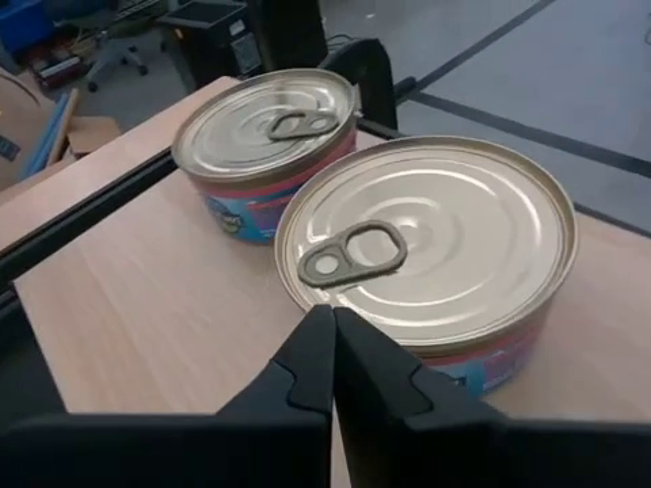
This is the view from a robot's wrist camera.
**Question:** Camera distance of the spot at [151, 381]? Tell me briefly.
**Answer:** Relative to the camera, the spot at [151, 381] sits at a depth of 16cm.

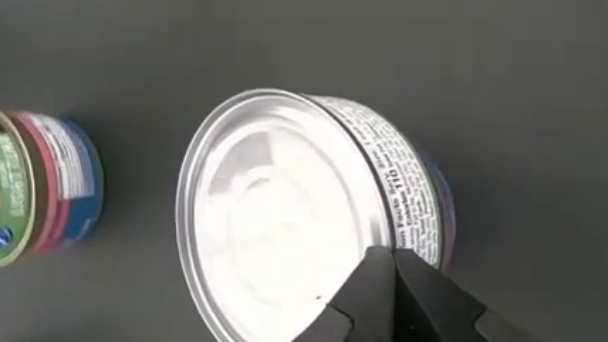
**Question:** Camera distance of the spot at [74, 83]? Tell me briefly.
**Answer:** Relative to the camera, the spot at [74, 83] sits at a depth of 30cm.

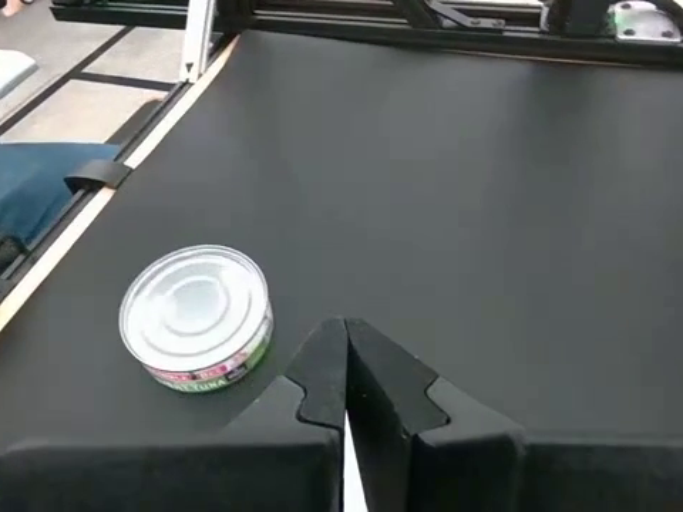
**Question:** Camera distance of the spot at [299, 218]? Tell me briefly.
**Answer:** Relative to the camera, the spot at [299, 218] sits at a depth of 34cm.

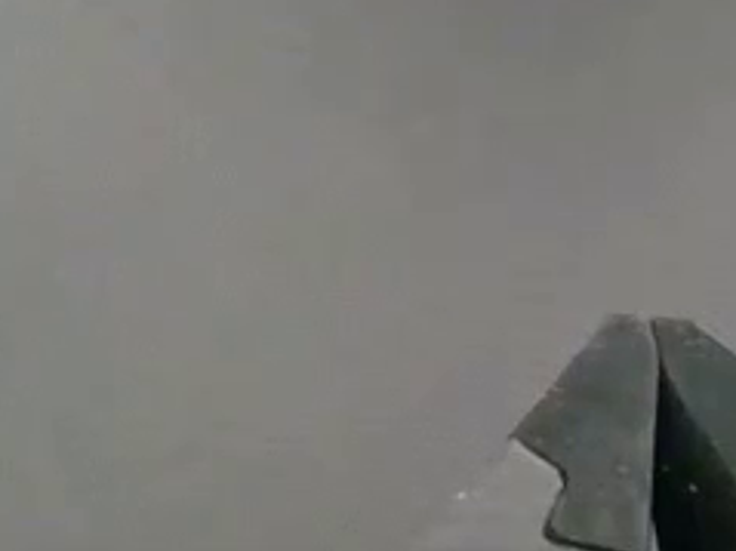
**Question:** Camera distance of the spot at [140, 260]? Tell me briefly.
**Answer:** Relative to the camera, the spot at [140, 260] sits at a depth of 20cm.

